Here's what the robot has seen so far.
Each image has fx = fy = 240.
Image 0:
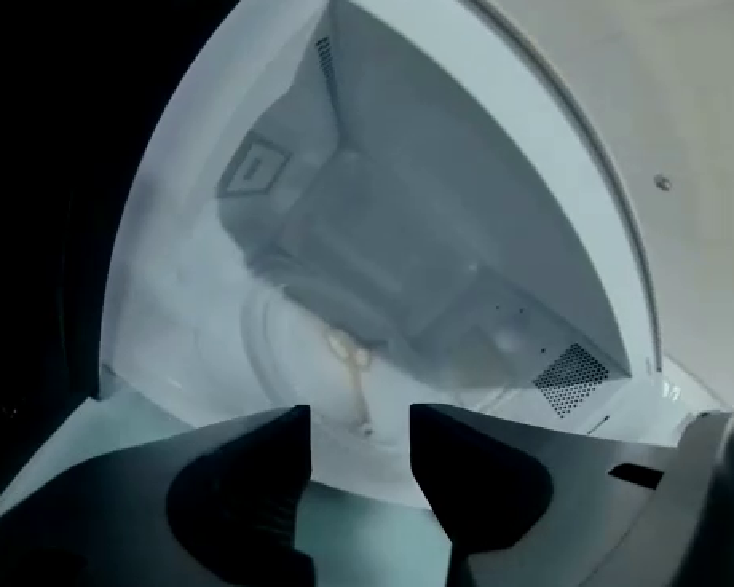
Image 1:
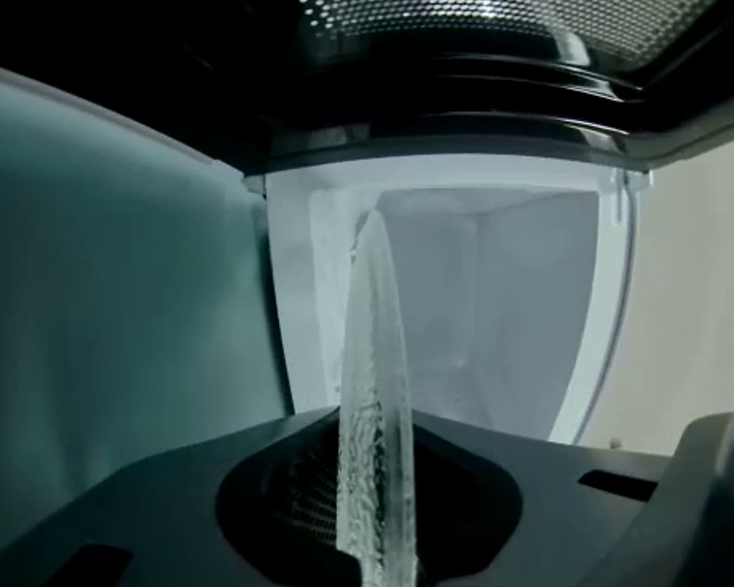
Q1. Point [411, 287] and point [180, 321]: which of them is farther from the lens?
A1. point [411, 287]

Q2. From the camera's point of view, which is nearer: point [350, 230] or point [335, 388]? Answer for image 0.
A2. Closer: point [335, 388]

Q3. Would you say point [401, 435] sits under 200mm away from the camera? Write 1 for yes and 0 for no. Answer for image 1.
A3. 1

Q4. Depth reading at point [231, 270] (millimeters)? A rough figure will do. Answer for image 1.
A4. Approximately 130mm.

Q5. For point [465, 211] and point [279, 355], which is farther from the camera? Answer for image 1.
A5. Looks like point [465, 211].

